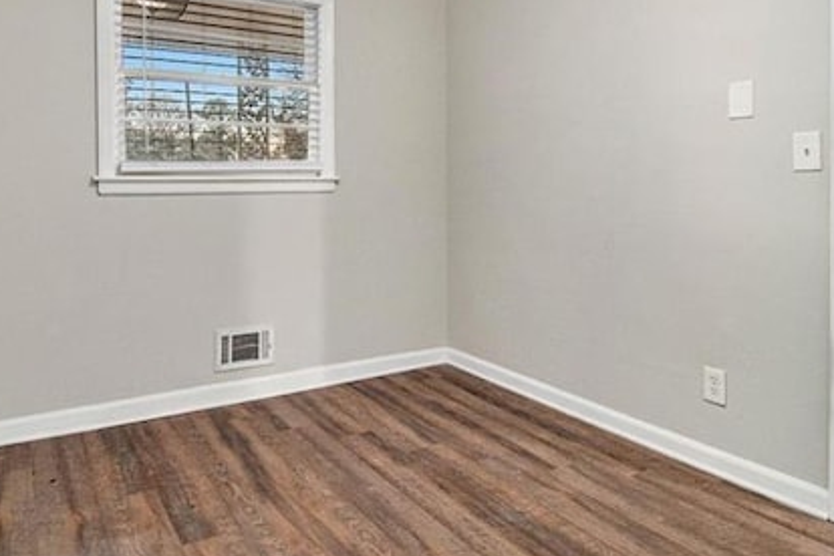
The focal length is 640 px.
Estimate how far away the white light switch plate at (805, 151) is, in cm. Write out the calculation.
Opposite edges: (807, 130), (807, 172)
True size ≈ 13.6 cm
Size in pixels = 172 - 130 = 42 px
Distance from the camera = focal length · true size / size in pixels = 640 · 13.6 / 42 = 207.2 cm
